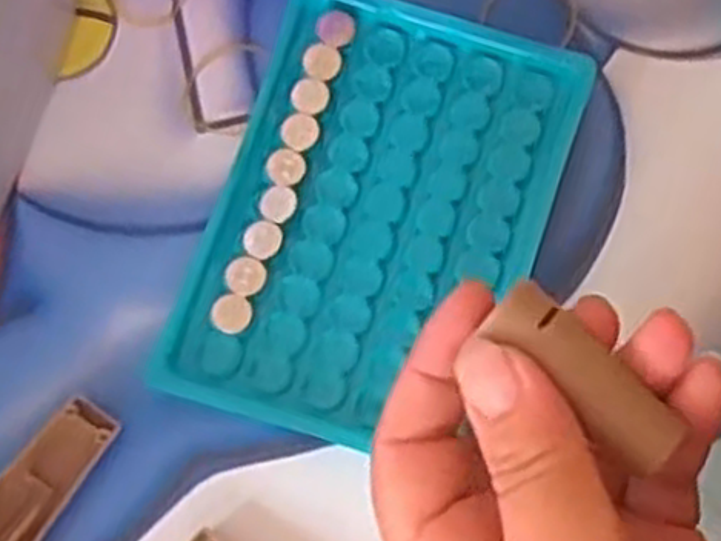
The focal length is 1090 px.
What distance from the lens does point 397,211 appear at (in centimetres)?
31.9

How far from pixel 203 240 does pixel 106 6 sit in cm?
8.4

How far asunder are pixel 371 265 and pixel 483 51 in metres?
0.074

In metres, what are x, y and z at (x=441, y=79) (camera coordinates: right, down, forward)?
(0.025, -0.058, 0.327)

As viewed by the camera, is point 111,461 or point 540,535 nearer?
point 540,535

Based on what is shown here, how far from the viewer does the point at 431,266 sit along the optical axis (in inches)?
12.34

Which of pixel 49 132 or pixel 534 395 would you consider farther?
pixel 49 132

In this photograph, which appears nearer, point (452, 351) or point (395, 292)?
point (452, 351)

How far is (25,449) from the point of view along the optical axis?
0.301m

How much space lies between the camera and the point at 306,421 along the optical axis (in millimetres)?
300

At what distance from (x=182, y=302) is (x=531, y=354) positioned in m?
0.120

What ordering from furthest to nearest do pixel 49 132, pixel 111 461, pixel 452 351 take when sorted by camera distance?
pixel 49 132, pixel 111 461, pixel 452 351

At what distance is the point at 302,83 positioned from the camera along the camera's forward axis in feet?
1.067

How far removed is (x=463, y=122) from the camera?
0.324 metres

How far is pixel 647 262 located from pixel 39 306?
0.581 feet

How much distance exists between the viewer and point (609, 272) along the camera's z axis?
0.316 m

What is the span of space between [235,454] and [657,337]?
0.127m

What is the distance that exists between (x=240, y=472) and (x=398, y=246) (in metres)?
0.078

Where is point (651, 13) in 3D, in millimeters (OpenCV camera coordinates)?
(92, -81, 339)

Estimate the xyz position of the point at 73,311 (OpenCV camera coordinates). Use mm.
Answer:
(-82, 12, 317)

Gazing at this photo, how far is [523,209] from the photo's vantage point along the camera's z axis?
316mm

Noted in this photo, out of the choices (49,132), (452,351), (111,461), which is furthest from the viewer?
(49,132)

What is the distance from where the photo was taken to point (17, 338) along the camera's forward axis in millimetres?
316
